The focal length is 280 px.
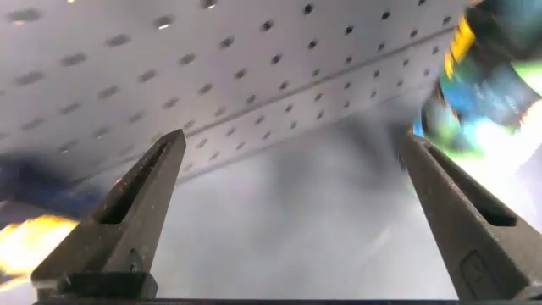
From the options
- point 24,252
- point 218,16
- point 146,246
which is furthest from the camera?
point 24,252

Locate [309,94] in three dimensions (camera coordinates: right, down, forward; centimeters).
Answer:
(2.9, -4.5, 19.9)

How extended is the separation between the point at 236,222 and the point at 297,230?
0.152ft

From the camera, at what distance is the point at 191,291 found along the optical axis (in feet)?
0.630

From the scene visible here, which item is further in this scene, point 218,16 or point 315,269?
point 315,269

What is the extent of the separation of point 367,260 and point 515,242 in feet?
0.397

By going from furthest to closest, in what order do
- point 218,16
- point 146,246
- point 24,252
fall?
point 24,252, point 218,16, point 146,246

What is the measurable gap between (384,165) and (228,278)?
141 millimetres

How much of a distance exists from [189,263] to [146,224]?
0.425ft

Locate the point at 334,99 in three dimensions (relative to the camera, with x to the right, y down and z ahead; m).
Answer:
(0.050, -0.044, 0.212)

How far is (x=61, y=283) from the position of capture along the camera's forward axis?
6.1 cm

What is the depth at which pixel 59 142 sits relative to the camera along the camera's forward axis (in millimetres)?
165

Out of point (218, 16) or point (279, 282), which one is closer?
point (218, 16)

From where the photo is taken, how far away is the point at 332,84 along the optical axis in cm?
19.7

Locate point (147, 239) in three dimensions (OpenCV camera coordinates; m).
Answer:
(-0.039, 0.026, 0.088)

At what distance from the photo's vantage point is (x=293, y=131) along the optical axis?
22.8 cm

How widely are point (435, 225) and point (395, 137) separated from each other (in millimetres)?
135

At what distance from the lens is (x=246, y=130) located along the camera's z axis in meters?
0.211

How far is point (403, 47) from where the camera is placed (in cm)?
18.8

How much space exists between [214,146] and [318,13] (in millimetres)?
119

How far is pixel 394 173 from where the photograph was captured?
207mm

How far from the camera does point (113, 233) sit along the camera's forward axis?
73mm

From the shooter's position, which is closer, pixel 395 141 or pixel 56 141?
pixel 56 141
